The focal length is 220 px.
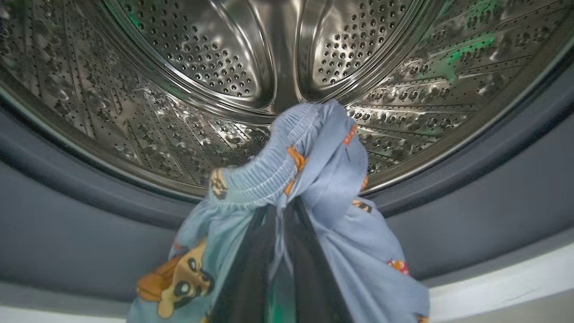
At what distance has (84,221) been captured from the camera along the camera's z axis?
12.2 centimetres

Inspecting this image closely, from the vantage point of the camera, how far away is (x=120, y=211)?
14.5 centimetres

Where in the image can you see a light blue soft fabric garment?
[331,179]

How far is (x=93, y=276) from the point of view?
0.108 metres

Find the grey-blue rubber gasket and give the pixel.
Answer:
(67, 224)

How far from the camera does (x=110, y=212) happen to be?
0.457 ft

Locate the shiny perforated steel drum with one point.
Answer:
(202, 67)

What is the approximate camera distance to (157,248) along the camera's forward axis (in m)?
0.144
